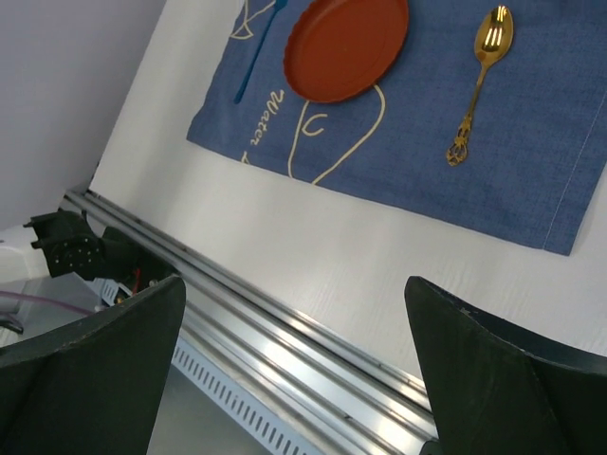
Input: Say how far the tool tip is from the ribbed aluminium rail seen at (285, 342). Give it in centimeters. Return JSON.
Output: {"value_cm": 31.4}
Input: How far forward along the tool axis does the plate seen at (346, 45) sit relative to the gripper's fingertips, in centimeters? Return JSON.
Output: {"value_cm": 41.2}
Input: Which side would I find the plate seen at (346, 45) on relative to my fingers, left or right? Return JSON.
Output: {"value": "right"}
